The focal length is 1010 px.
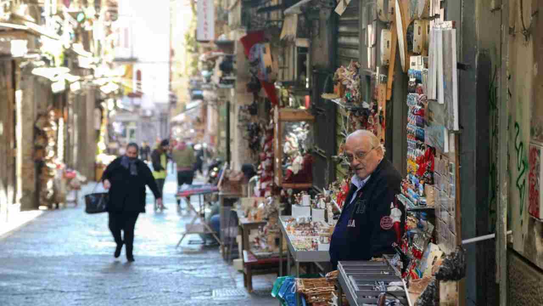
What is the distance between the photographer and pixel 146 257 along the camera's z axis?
15883 mm

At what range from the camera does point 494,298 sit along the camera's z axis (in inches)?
220

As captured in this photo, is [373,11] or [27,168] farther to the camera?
[27,168]

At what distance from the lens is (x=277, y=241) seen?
12.3 meters

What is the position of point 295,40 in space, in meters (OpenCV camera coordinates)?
(0.34, -1.64, 14.71)

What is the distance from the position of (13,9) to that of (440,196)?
674 inches

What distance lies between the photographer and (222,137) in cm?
3591

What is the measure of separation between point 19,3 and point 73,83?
3.34 meters

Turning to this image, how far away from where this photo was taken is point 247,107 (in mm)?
23750

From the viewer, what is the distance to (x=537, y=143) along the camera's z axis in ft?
15.6

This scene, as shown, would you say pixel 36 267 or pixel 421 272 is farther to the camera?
pixel 36 267

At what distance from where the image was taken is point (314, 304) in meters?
7.09

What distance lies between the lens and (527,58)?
195 inches

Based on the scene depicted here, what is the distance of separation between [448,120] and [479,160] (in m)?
0.41

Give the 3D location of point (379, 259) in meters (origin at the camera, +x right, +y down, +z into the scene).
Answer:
(0.70, 0.68, 6.50)

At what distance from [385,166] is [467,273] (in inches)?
42.6

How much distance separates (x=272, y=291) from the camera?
26.9ft

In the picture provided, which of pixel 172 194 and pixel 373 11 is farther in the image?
pixel 172 194

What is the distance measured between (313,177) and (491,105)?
833 cm

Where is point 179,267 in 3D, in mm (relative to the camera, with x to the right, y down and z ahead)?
(-1333, 1653, 14633)

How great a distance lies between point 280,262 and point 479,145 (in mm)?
4770

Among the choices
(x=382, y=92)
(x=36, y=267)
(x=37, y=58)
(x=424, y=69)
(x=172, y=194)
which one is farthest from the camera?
(x=172, y=194)

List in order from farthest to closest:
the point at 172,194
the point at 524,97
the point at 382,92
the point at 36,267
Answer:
the point at 172,194 → the point at 36,267 → the point at 382,92 → the point at 524,97
